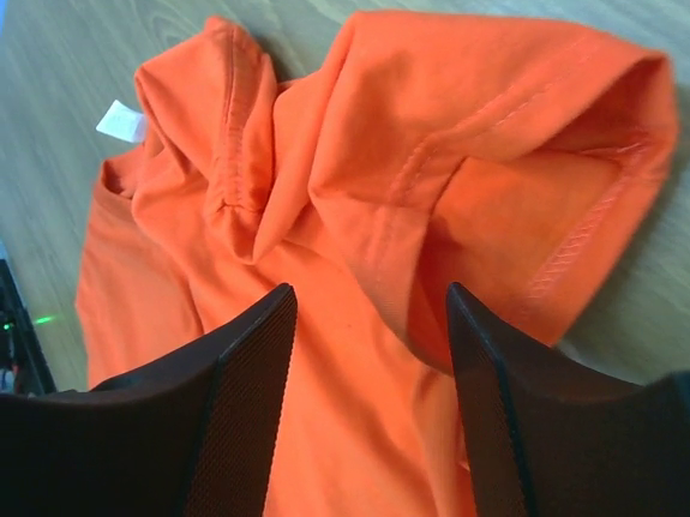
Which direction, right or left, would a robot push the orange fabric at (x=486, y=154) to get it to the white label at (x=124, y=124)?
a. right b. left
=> b.
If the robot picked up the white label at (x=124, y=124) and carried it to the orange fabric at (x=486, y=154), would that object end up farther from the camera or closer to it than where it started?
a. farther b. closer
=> b.
